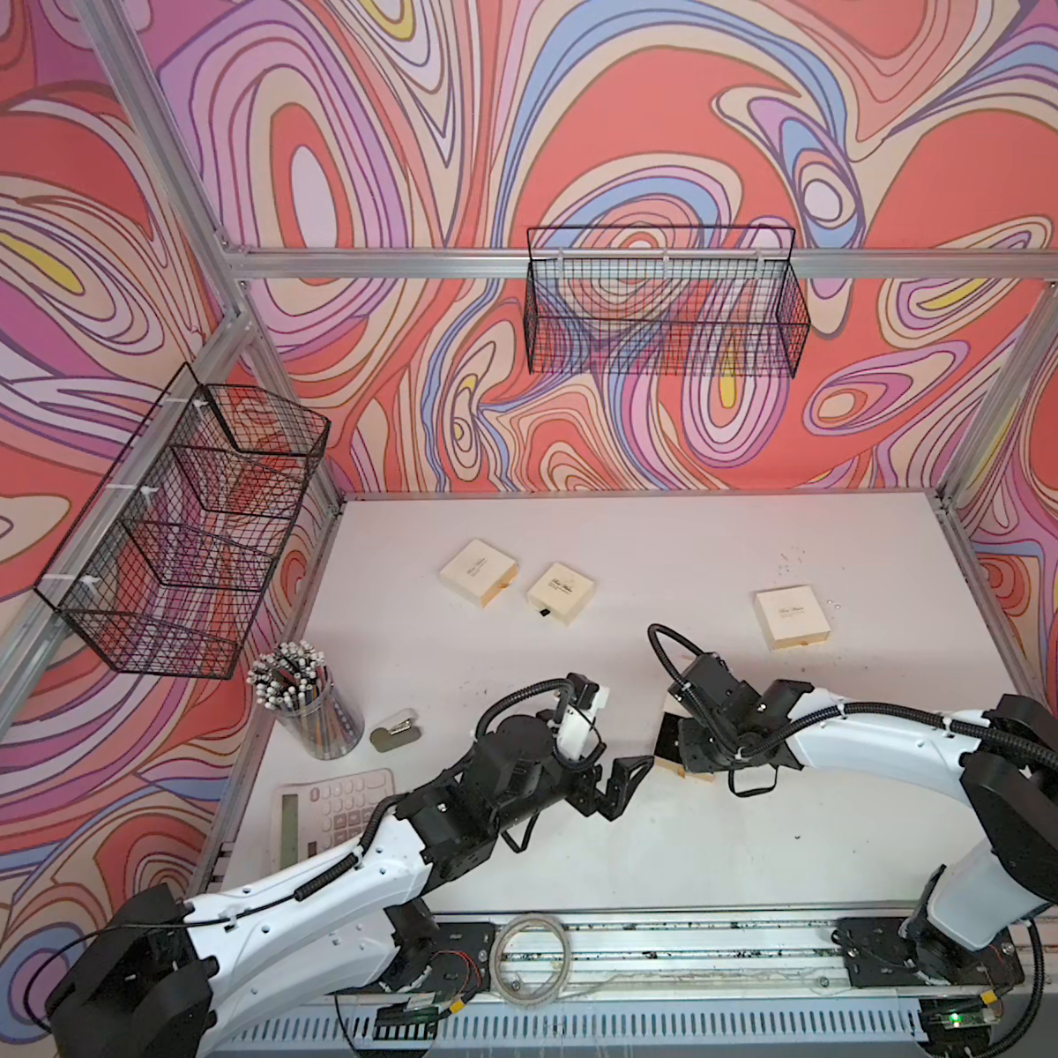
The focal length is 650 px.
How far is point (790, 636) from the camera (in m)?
0.99
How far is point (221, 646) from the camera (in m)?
0.65
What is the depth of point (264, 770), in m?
0.89
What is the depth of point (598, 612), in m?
1.06
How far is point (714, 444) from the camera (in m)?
1.19
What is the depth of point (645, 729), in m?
0.92
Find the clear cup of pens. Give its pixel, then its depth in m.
(295, 684), 0.776 m
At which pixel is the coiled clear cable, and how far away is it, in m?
(560, 935), 0.747 m
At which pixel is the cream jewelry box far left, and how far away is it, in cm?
(480, 570), 106.5 cm
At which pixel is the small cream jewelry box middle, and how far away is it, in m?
(560, 592), 1.043 m
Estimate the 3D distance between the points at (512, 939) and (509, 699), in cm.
37.8
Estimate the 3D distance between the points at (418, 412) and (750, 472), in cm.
61.6
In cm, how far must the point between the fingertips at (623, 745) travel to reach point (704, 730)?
10.2
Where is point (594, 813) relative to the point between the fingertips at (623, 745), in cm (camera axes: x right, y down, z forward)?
-3.3, 4.9, -8.7
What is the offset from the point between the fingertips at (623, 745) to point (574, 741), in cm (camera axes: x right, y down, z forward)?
-5.5, -3.1, -9.4
